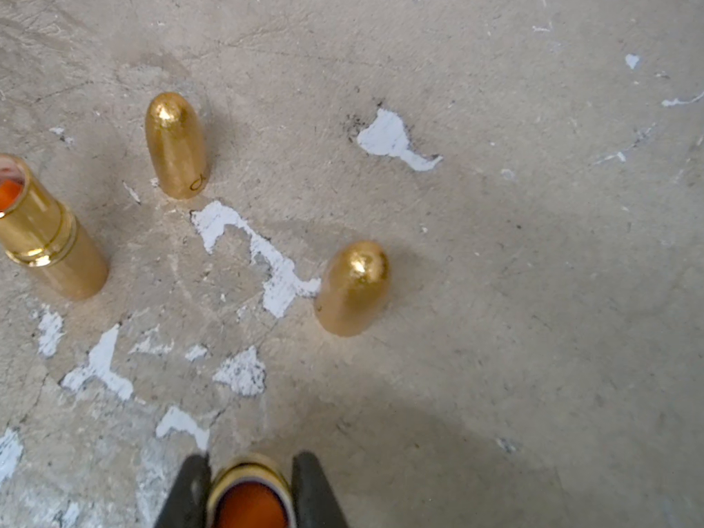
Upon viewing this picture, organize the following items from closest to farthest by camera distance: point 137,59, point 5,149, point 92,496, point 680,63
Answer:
point 92,496
point 5,149
point 137,59
point 680,63

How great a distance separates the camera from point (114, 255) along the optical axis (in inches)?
5.77

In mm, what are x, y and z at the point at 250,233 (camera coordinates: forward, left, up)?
(159, 36, 10)

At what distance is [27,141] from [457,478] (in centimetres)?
18.0

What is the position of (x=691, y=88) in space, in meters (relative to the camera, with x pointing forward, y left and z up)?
(0.219, -0.133, 0.068)

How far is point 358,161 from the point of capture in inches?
6.99

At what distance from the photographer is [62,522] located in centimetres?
12.1

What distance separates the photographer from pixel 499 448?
0.154 metres

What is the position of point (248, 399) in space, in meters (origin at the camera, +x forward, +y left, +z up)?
(0.142, 0.032, -0.038)

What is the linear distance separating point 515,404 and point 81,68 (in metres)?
0.194

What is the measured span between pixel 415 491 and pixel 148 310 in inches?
3.67

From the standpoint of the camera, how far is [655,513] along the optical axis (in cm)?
15.7

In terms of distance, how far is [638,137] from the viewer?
204 millimetres

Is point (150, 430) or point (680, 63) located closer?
point (150, 430)

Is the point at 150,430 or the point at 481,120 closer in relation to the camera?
the point at 150,430

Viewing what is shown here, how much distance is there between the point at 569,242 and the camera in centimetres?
18.2

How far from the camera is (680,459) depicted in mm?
164

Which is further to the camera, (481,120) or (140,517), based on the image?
(481,120)

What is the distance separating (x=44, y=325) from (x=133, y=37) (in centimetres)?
11.8

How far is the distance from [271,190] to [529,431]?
0.106 m

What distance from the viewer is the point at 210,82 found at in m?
0.177

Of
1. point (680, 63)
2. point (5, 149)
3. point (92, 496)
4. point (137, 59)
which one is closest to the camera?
point (92, 496)
